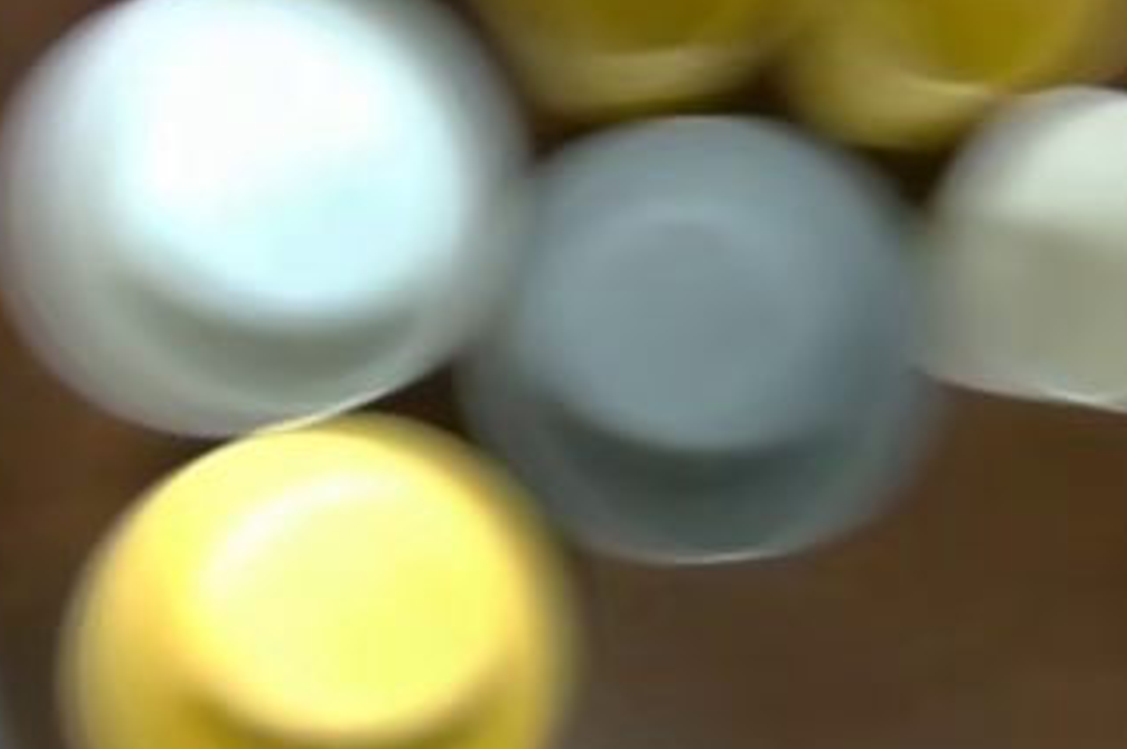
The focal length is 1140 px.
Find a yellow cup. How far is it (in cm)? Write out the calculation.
Pixel: (320, 624)
Edges: (101, 547), (547, 742)
Span in the image = sqrt((547 - 101)**2 + (742 - 547)**2) = 487 px
Actual span ~ 13.4 cm
Distance = focal length * actual span / span in the image = 1140 * 13.4 / 487 = 31.4 cm
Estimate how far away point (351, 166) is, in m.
0.34
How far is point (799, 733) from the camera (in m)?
0.35
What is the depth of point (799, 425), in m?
0.35
